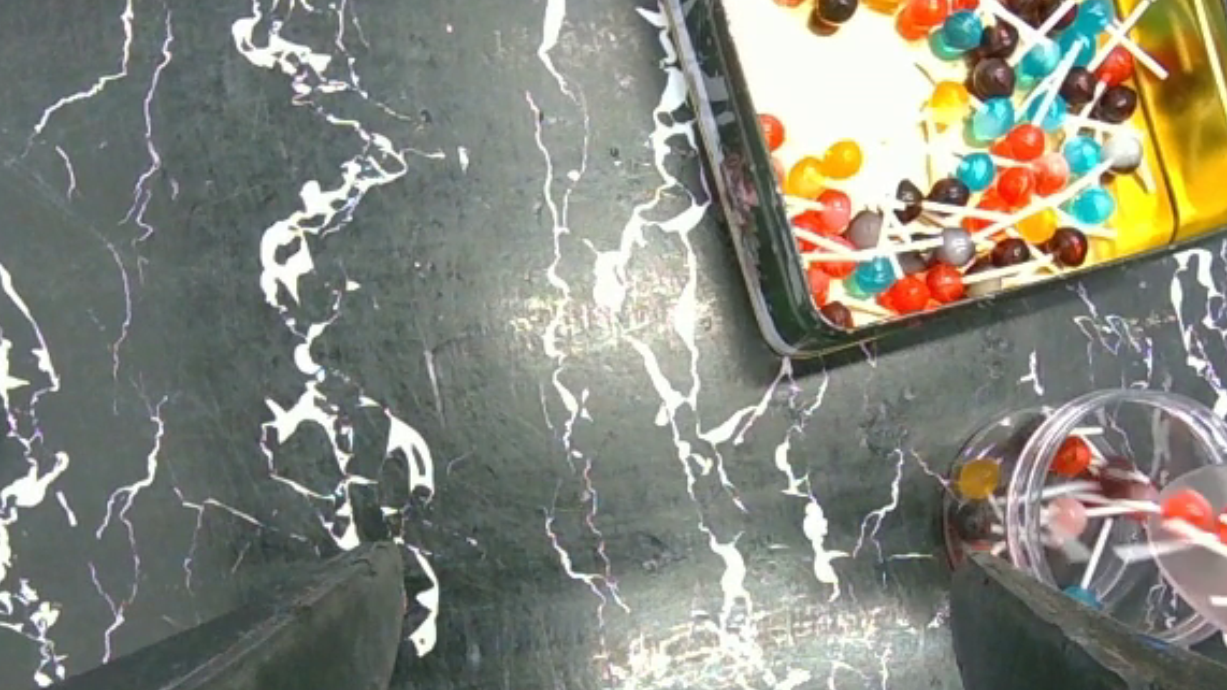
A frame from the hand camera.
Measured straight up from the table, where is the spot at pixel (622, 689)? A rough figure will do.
Relative to the table, the height of the spot at pixel (622, 689) is 0 inches.

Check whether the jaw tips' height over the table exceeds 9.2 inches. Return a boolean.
False.

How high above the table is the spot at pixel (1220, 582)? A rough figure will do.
Measured up from the table, the spot at pixel (1220, 582) is at 3 inches.

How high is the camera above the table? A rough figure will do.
The lens's height over the table is 13 inches.

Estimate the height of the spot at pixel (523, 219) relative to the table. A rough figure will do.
Relative to the table, the height of the spot at pixel (523, 219) is 0 inches.

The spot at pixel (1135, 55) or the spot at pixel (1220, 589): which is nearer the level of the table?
Of the spot at pixel (1135, 55) and the spot at pixel (1220, 589), the spot at pixel (1135, 55) is lower.

